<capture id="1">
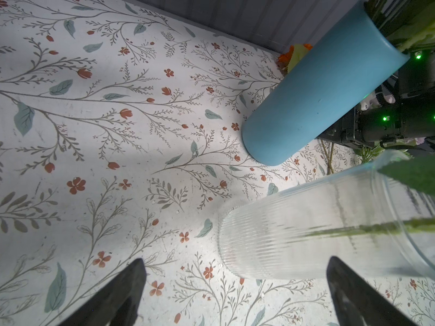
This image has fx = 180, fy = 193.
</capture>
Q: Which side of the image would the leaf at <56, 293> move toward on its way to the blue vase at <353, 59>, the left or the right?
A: right
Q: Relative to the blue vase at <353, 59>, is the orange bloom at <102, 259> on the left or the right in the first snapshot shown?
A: left
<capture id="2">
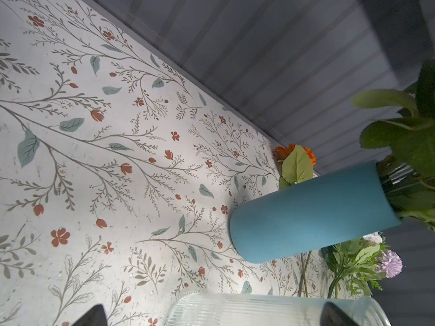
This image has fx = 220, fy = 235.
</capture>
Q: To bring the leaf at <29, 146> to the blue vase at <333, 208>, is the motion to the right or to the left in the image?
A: right
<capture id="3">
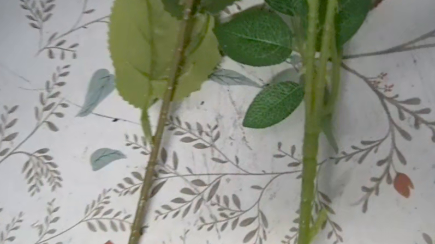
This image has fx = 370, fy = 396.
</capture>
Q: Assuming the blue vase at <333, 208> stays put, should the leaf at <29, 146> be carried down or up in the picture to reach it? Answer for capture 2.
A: down
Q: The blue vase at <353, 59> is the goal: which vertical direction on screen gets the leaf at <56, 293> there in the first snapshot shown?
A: up
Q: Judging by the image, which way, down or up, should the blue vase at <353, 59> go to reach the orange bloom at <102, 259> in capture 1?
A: down
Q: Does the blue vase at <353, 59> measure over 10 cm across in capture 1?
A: No.
